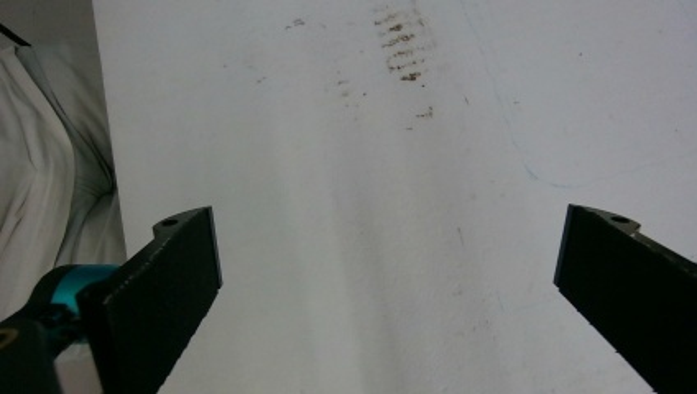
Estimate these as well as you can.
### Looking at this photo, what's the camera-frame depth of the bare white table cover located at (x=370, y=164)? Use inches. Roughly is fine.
Around 11 inches.

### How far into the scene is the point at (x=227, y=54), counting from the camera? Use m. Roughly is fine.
0.29 metres or so.

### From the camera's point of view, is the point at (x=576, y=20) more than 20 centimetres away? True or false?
True.

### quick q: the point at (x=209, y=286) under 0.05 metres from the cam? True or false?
False.

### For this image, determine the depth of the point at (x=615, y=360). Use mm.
Approximately 243 millimetres.

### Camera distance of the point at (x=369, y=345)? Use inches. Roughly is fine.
Roughly 10 inches from the viewpoint.

